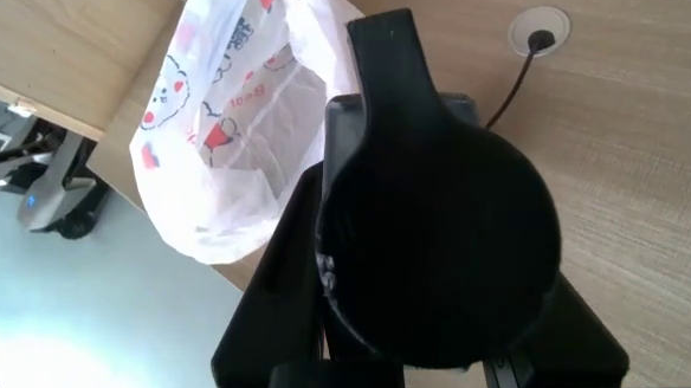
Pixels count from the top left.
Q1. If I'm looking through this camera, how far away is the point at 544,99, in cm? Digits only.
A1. 37.5

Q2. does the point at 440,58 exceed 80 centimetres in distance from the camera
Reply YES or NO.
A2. NO

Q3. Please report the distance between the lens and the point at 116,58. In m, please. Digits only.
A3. 0.661

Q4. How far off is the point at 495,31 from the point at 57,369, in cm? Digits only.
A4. 193.6

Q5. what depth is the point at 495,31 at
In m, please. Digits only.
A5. 0.423

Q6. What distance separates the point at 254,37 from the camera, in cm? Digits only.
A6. 46.2

